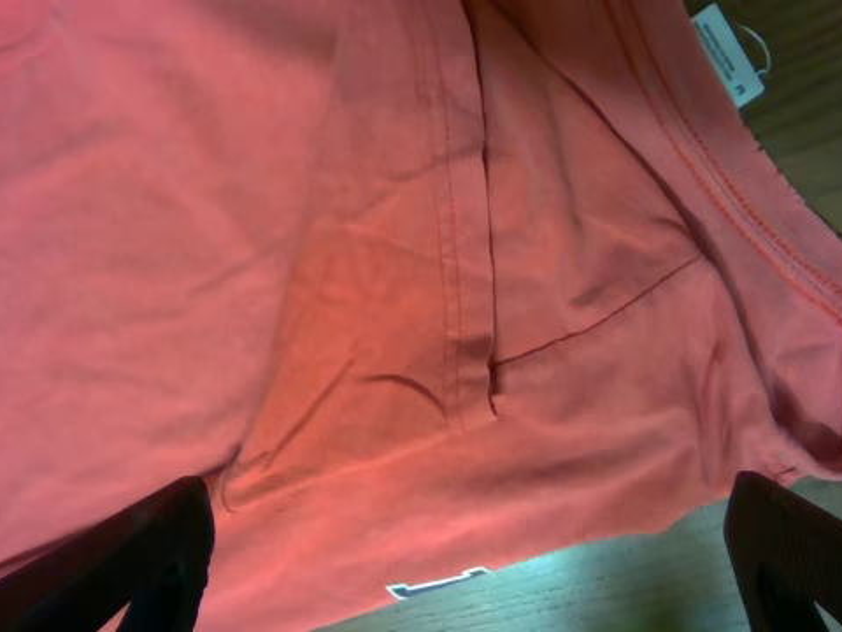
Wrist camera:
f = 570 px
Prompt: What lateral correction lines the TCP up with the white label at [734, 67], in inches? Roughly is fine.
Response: 3 inches to the right

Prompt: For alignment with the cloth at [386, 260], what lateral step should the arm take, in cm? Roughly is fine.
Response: 3 centimeters to the left

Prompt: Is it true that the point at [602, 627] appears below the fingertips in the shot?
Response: yes

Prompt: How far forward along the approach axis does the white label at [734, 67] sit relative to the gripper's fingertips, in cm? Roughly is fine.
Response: 13 centimeters

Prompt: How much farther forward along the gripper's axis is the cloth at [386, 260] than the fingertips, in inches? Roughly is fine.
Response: 5 inches

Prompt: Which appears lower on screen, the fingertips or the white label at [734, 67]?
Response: the fingertips

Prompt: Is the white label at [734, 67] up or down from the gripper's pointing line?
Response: up

